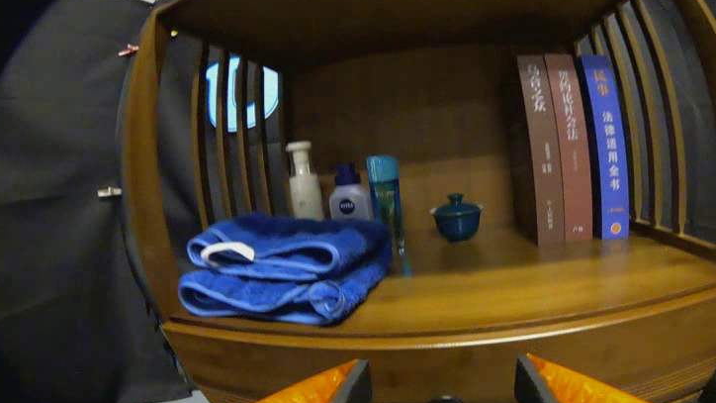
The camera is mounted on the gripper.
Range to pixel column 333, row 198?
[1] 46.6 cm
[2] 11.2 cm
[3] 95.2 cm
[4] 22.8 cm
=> [1]
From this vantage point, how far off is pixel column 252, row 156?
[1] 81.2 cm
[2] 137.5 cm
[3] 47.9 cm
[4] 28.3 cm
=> [3]
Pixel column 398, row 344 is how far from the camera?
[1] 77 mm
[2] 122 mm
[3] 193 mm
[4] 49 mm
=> [3]
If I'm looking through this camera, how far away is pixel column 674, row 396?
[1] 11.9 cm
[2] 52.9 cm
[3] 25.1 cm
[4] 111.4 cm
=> [1]
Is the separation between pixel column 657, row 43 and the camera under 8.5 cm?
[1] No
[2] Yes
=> [1]
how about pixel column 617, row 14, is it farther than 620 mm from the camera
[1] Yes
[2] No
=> [2]
